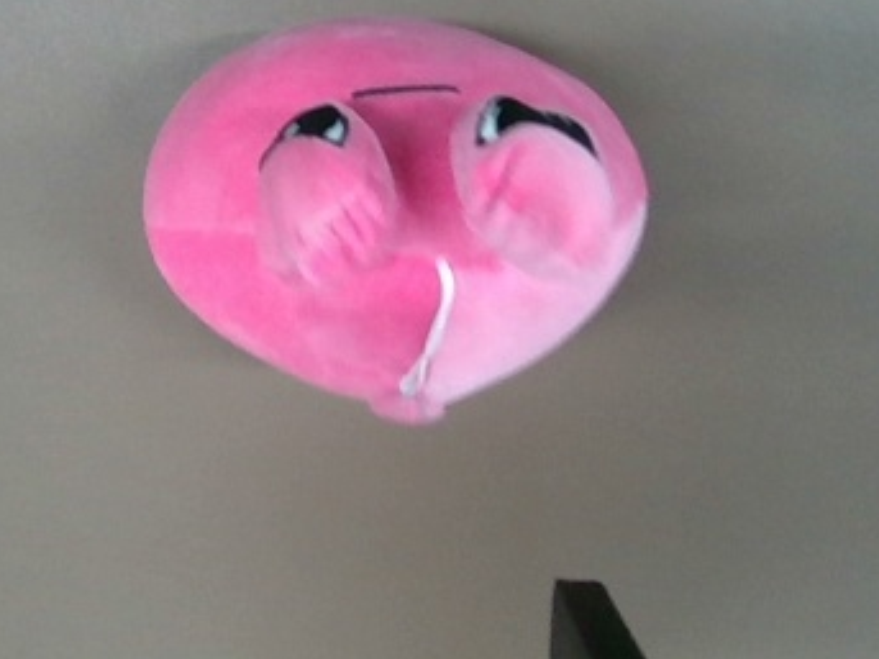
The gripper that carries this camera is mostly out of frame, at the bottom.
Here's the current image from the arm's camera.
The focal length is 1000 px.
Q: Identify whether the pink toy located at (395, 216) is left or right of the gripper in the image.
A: right
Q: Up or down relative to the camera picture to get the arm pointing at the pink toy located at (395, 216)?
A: up
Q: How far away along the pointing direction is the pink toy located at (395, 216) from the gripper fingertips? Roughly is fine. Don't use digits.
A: thirteen centimetres
